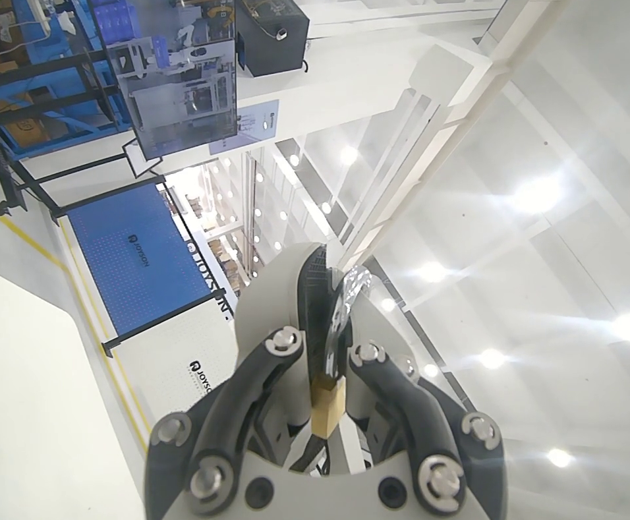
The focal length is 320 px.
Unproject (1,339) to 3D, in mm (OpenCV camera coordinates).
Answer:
(-384, 96, 378)

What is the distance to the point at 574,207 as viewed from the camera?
552.0cm

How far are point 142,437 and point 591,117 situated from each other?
7532 millimetres

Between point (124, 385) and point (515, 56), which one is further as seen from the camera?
point (515, 56)

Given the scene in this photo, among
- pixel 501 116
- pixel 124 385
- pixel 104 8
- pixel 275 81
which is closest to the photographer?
pixel 104 8

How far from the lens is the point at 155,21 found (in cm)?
181.2

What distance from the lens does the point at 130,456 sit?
91.81 inches

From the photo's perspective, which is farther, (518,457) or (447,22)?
(518,457)

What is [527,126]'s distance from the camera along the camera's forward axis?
223.85 inches

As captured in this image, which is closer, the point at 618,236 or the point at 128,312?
the point at 128,312

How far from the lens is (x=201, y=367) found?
9.601 ft

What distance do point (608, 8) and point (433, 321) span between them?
23.941ft

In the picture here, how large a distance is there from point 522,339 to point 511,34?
6055 mm

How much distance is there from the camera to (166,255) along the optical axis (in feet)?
10.674

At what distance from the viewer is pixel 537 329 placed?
21.590 feet

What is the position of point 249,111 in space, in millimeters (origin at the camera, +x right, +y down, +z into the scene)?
(-703, -1592, 3472)

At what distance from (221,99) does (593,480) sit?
412.26 inches

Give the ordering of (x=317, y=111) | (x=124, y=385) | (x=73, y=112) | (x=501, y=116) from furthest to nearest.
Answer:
(x=501, y=116), (x=317, y=111), (x=124, y=385), (x=73, y=112)

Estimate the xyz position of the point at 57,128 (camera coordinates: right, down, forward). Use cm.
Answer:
(-198.8, -101.2, 246.9)

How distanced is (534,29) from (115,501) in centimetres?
663.6

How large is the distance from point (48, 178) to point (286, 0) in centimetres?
272.4

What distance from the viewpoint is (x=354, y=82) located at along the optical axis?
3900 millimetres

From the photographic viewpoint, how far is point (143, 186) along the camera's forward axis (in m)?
3.476
